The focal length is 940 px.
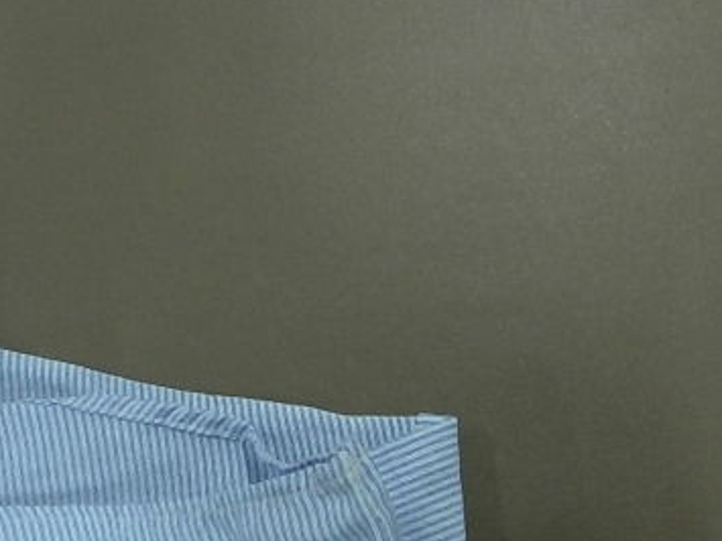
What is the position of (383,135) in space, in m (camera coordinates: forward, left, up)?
(0.307, -0.007, 0.044)

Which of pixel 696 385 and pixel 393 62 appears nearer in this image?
pixel 696 385

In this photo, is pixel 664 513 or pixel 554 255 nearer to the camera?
pixel 664 513

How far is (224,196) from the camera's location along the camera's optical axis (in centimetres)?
30.4

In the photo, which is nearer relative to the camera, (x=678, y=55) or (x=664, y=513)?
(x=664, y=513)

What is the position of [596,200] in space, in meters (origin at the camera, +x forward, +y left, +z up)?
(0.299, -0.074, 0.022)

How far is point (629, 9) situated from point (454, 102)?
2.60 inches

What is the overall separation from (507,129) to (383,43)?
0.051 meters

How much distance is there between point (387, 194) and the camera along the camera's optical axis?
0.302 metres

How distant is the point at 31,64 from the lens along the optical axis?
1.055 ft

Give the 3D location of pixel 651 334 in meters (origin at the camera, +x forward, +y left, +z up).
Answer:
(0.288, -0.088, -0.019)

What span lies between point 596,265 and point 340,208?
0.268ft

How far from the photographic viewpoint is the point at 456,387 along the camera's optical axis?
0.286m

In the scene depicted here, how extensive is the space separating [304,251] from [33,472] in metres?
0.108

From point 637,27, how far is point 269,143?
127 mm

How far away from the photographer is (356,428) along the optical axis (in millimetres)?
282

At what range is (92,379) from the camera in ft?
0.956

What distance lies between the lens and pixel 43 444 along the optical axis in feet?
0.937

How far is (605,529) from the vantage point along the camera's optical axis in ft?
0.901

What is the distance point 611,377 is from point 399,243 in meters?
0.076

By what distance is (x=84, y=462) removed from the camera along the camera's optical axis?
0.931 ft
